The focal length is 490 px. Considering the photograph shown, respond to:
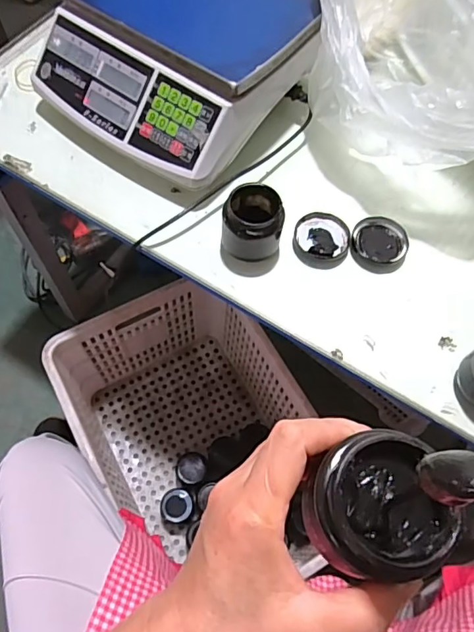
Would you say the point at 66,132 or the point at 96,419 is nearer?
the point at 66,132

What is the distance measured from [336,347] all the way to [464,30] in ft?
1.35

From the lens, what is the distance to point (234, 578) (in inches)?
8.71

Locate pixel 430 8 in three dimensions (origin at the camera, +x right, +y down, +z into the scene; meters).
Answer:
(0.246, -0.389, 0.627)

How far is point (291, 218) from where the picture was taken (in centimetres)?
58.3

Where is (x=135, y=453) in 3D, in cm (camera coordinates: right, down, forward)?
(-21.4, 29.1, 104.9)

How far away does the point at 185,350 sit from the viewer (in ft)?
3.81

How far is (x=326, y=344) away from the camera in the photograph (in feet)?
1.73

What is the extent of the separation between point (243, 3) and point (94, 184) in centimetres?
28.1

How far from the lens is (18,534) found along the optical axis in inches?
20.94

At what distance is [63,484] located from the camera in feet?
1.85

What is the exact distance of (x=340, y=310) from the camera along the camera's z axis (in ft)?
1.81

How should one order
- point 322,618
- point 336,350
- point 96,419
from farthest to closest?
point 96,419, point 336,350, point 322,618

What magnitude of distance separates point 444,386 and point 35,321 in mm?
965

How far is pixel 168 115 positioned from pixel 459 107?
306 millimetres

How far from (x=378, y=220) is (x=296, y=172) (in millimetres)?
121

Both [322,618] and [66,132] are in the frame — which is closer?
[322,618]

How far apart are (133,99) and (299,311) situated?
1.035ft

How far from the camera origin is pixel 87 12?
576mm

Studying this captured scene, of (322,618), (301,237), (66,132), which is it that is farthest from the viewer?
(66,132)

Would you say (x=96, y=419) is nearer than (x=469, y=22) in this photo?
No

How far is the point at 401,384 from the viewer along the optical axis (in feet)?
1.68

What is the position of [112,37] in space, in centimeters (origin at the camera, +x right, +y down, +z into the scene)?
(-14.5, -32.3, 57.4)
